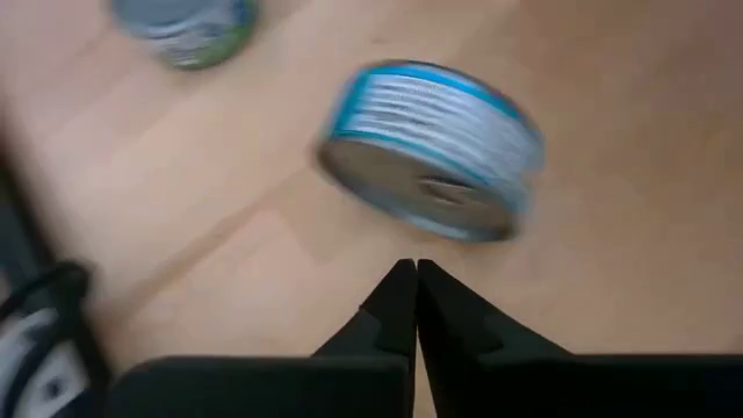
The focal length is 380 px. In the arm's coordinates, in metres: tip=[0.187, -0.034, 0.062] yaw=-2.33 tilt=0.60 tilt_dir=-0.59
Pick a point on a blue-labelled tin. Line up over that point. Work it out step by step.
Blue-labelled tin: at (432, 149)
Going straight down, the gripper lands at: (414, 290)
Error right in the picture ~ 0.008 m
Error up in the picture ~ 0.039 m
Picture right, in the arm's axes = (cos(yaw), sin(yaw)) = (cos(-2.33), sin(-2.33)) = (-0.688, -0.725)
Picture up, in the arm's axes = (-sin(yaw), cos(yaw)) = (0.725, -0.688)
Move = error right * picture right + error up * picture up = 0.008 * (-0.688, -0.725) + 0.039 * (0.725, -0.688) = (0.023, -0.033) m
New position = tip + move = (0.187, -0.034) + (0.023, -0.033) = (0.210, -0.067) m
Length of the move = sqrt(0.023**2 + (-0.033)**2) = 0.040 m
Lined up to begin with (within 0.02 m)? 0.040 >= 0.02, so no
